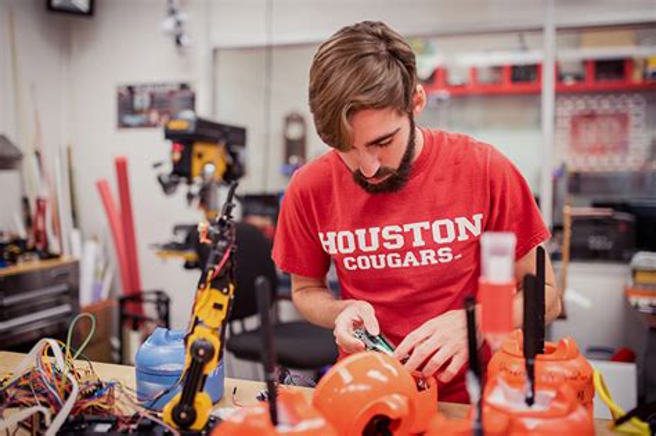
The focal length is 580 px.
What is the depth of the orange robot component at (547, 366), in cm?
79.5
